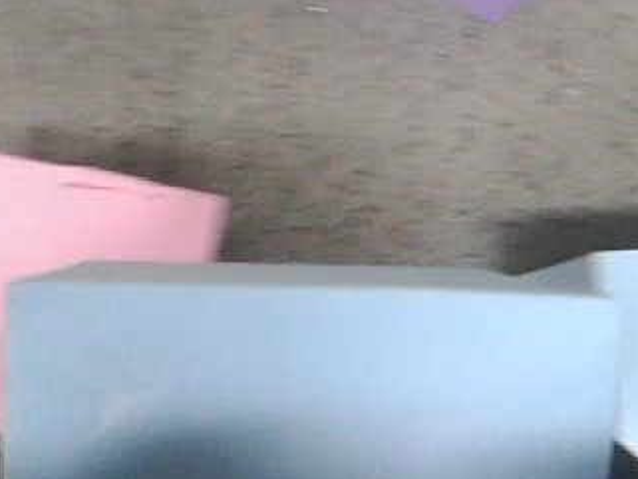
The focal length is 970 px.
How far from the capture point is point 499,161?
0.306m

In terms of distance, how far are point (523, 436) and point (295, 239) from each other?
0.194m

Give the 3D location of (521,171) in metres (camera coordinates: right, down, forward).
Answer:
(0.063, -0.021, 0.308)

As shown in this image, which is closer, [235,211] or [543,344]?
[543,344]

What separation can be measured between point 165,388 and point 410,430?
0.97 inches

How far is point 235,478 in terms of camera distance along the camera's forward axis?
3.76 inches

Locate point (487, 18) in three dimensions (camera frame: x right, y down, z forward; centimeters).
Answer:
(5.3, -6.9, 30.9)

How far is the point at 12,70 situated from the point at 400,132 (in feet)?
0.381

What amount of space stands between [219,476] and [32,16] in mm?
221

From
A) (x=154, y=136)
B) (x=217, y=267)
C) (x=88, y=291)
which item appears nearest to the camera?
(x=88, y=291)

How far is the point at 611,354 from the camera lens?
0.100 metres

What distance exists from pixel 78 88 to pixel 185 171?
1.54 inches

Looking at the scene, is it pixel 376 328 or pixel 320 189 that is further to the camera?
pixel 320 189

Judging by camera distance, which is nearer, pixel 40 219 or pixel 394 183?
pixel 40 219

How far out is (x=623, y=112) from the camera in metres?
0.318

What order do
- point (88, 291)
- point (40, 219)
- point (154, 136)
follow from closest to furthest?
point (88, 291)
point (40, 219)
point (154, 136)

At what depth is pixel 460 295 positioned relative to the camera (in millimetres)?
98

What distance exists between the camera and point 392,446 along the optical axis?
9.7 cm

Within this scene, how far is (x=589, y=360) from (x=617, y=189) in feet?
0.741

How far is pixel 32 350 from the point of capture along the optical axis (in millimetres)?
95

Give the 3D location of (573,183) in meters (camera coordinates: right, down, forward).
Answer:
(0.080, -0.017, 0.310)

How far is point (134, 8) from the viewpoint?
0.956 feet

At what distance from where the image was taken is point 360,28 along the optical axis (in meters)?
0.305
